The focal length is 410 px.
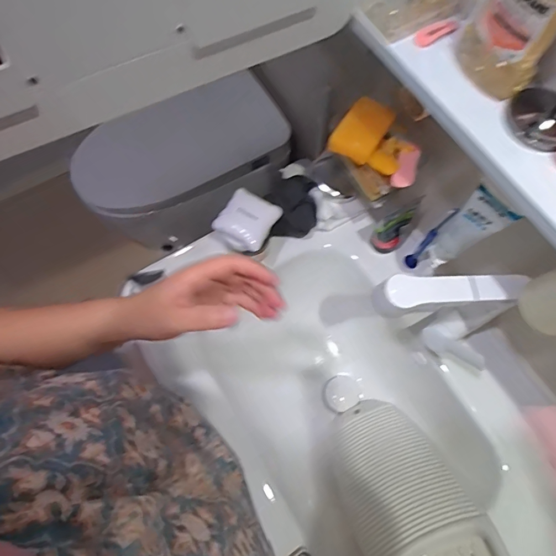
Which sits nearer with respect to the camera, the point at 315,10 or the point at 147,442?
the point at 147,442

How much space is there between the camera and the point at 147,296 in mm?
353

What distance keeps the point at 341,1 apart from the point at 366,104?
167 mm

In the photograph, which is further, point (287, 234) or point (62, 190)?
point (62, 190)

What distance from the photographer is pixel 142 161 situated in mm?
1156

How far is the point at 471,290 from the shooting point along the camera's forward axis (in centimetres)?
47.2

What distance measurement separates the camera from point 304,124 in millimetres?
1180

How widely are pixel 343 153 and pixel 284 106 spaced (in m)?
0.647

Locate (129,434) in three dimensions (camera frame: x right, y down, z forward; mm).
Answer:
(-116, 122, 315)

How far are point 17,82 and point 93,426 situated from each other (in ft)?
0.874

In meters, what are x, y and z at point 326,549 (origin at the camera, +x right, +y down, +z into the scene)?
(0.069, 0.384, 0.576)

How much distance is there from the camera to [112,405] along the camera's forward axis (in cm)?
32.4

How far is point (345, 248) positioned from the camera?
73.4cm

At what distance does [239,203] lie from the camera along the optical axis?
61.6 centimetres

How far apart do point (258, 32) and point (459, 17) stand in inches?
8.61

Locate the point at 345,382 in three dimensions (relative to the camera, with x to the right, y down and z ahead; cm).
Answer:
(13.0, 20.1, 77.7)

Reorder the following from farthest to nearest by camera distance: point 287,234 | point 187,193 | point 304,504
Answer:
point 187,193, point 287,234, point 304,504

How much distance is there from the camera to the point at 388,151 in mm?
566

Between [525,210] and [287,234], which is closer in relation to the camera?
[525,210]

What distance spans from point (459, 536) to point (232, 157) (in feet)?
3.417

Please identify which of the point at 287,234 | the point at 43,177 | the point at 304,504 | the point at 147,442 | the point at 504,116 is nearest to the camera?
the point at 147,442

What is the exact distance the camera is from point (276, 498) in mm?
606

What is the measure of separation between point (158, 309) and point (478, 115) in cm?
35.6
